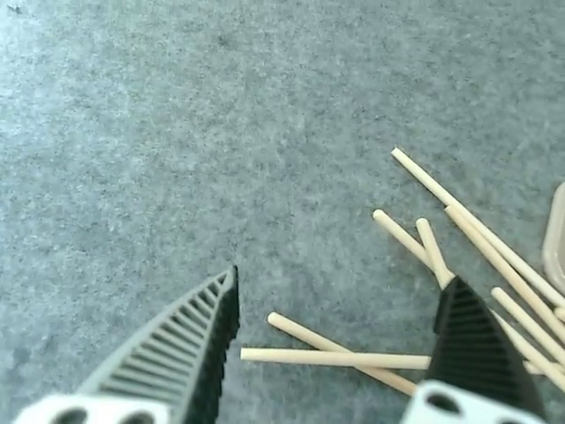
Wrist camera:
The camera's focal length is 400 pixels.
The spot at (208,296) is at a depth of 11 centimeters.
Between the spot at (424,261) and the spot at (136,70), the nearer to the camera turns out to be the spot at (424,261).
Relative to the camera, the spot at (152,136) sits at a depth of 21 centimeters.
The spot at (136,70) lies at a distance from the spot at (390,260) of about 17 centimeters.
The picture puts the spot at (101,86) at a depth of 22 centimeters.
